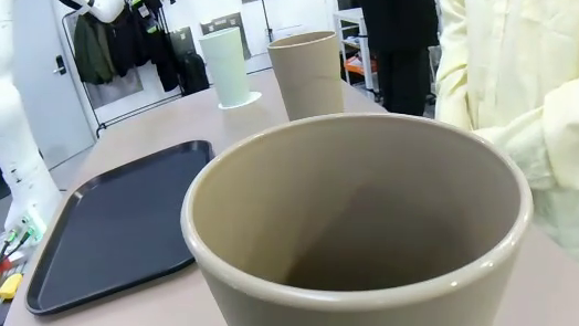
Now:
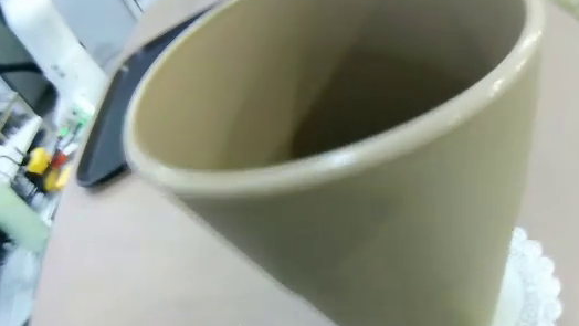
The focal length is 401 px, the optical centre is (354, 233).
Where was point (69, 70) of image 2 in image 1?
[25, 176]
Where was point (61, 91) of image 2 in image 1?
[14, 195]
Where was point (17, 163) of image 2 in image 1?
out of view
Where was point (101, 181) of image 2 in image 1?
[52, 312]
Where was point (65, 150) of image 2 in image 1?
[10, 257]
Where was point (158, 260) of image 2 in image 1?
out of view
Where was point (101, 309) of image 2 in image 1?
out of view
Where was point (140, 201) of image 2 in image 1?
out of view
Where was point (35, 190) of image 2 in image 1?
out of view
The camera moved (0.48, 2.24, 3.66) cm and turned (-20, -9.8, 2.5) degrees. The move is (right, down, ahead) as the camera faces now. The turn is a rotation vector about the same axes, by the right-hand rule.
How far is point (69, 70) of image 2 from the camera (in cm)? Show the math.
Match in image 1: (25, 176)
Lens distortion: too large to triangulate
Depth ~ 67.9 cm
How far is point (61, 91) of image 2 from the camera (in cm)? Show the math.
Match in image 1: (14, 195)
Lens distortion: too large to triangulate
Depth ~ 70.5 cm
